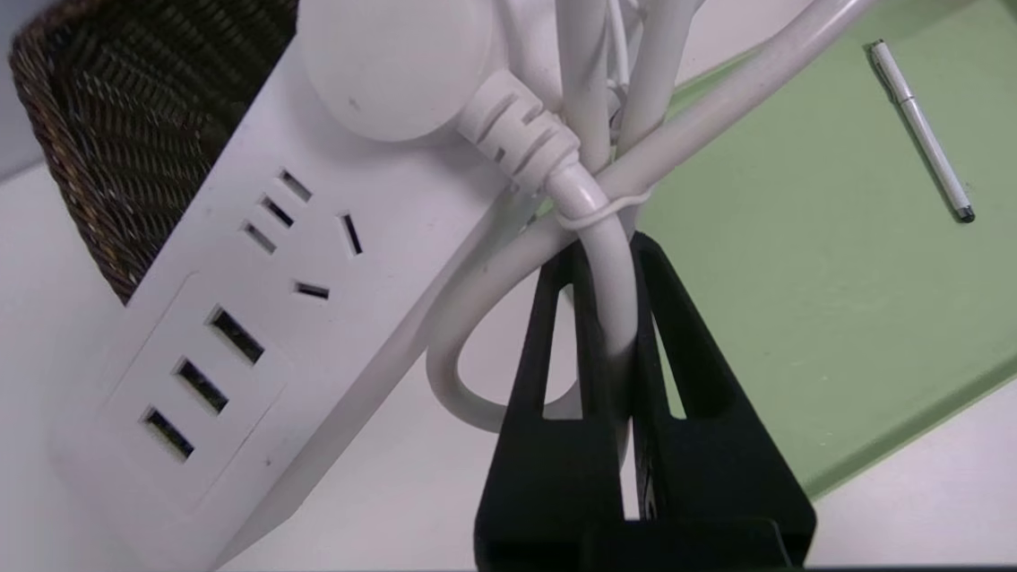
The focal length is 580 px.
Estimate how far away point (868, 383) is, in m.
0.363
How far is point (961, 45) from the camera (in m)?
0.407
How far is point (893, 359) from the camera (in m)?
0.365
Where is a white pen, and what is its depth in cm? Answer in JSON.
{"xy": [892, 78], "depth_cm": 39.6}
